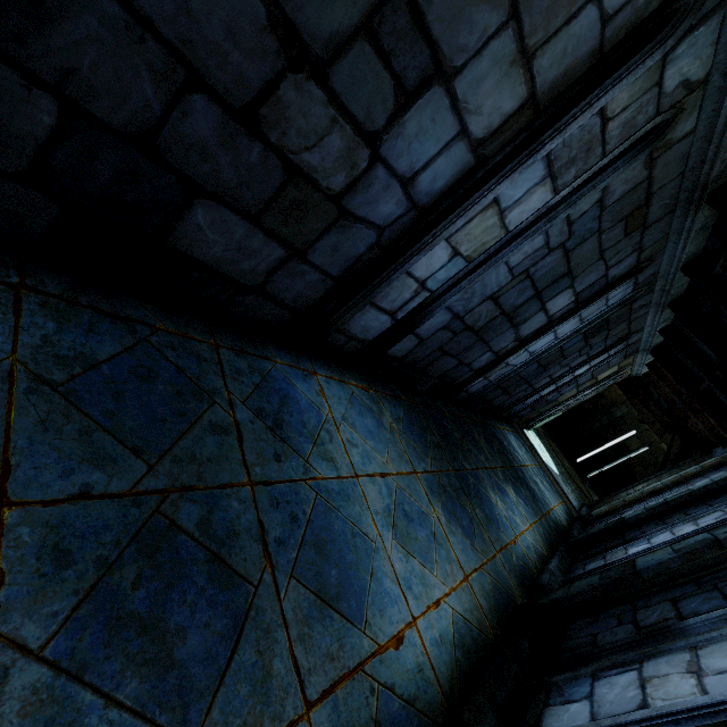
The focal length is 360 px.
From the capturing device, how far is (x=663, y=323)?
7949mm

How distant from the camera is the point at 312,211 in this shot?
2434 millimetres

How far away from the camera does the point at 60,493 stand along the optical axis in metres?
1.38

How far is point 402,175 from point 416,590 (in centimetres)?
299

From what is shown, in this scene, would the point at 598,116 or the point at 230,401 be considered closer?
the point at 230,401

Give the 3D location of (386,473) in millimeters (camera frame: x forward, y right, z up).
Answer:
(3406, 218, -1027)

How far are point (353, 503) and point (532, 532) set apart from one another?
15.1 ft

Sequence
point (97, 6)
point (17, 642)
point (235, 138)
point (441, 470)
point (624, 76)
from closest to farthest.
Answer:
point (17, 642) < point (97, 6) < point (235, 138) < point (624, 76) < point (441, 470)

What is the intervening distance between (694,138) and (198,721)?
17.7 ft

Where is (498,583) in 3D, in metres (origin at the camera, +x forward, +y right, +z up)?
(3.85, 1.42, -2.33)

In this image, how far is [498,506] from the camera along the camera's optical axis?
5387 millimetres

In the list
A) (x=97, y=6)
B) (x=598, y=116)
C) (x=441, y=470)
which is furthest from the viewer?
(x=441, y=470)

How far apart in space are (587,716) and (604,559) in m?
3.96

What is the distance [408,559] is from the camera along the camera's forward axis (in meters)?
2.86

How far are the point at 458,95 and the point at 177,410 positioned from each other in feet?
8.08

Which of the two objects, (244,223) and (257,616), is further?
(244,223)

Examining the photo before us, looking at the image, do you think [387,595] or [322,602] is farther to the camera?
[387,595]

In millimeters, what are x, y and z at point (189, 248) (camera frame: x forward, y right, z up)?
(2291, -1099, 727)

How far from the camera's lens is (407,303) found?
12.3 ft

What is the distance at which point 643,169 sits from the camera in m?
3.48

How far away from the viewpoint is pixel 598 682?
90.9 inches

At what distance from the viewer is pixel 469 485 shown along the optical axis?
16.3 ft

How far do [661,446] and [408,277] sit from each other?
70.8ft
